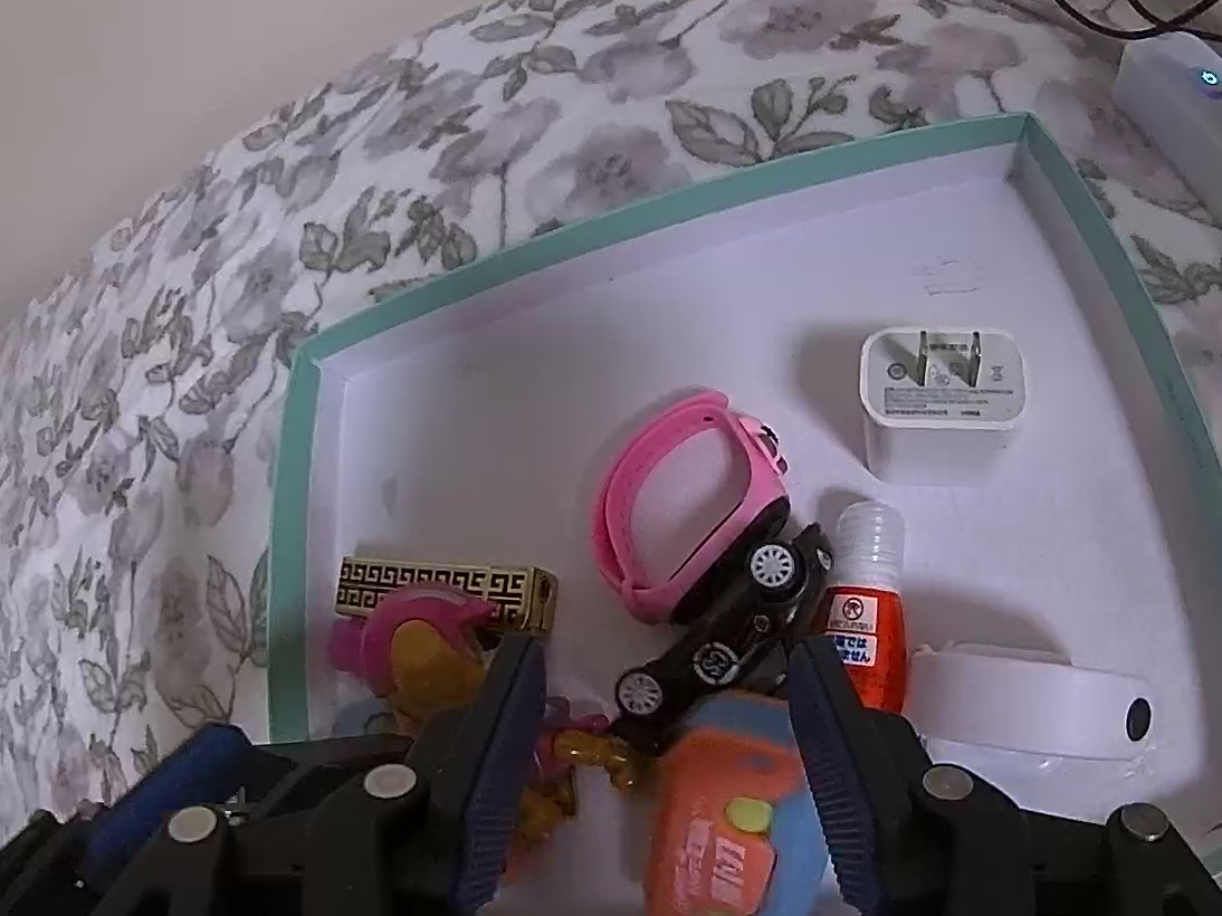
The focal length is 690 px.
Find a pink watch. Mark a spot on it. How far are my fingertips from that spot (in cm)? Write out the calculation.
Where the fingertips would meet: at (663, 660), depth ≈ 12.9 cm
Pink watch: at (703, 412), depth ≈ 20.1 cm
Ahead = object depth - fingertip depth = 20.1 - 12.9 = 7.2 cm
Right of the fingertips ≈ 1.2 cm
Down from the fingertips ≈ -5.4 cm
Straight-line distance = √(ahead² + right² + down²) = √(7.2² + 1.2² + (-5.4)²) = 9.1 cm
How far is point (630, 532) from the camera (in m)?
0.202
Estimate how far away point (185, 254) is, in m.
0.382
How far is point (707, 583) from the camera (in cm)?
17.6
